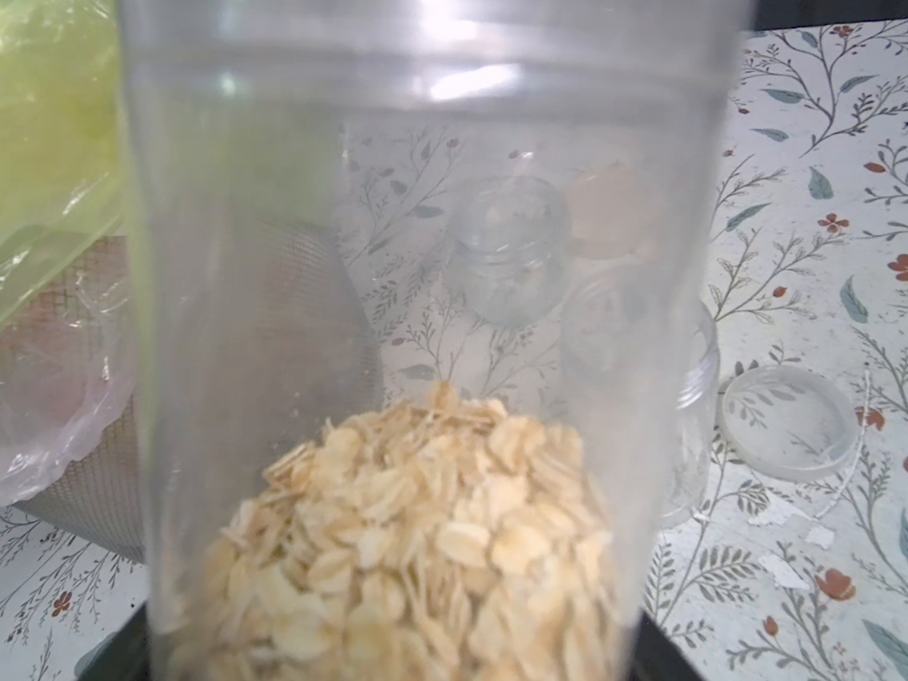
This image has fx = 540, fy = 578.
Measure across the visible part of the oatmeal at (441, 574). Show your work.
Physical size ≈ 5.1 cm
Edge pixels: (200, 574), (612, 574)
Size in the image = 612 − 200 = 412 px
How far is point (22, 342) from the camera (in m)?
0.176
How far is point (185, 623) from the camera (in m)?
0.068
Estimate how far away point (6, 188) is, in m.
0.149
